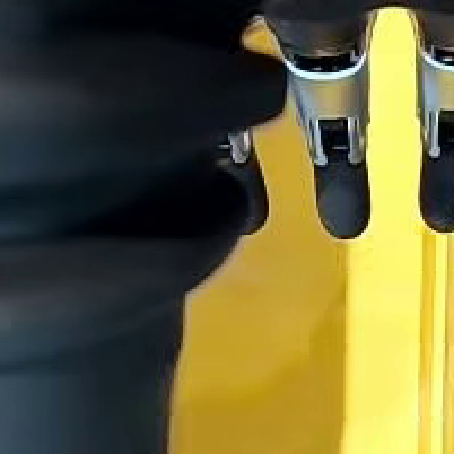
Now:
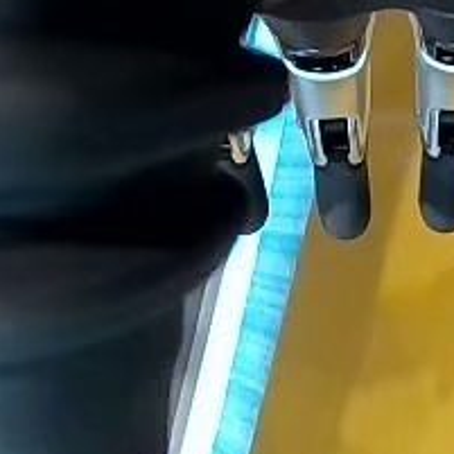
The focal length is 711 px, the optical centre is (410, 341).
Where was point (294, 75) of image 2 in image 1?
on the gripper
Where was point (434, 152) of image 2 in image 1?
on the gripper
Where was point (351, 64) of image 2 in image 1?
on the gripper
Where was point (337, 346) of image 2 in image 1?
out of view
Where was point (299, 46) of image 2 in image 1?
on the gripper
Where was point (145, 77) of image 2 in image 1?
on the gripper
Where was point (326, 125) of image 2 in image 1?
on the gripper
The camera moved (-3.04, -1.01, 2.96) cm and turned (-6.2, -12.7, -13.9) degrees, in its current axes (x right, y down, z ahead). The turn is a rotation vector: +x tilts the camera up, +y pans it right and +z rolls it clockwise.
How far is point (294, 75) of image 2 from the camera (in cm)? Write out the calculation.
Same point in image 1: it moves with the camera, so can't triangulate
Estimated depth ≈ 14.0 cm
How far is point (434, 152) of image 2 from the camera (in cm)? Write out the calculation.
Same point in image 1: it moves with the camera, so can't triangulate
Estimated depth ≈ 17.4 cm
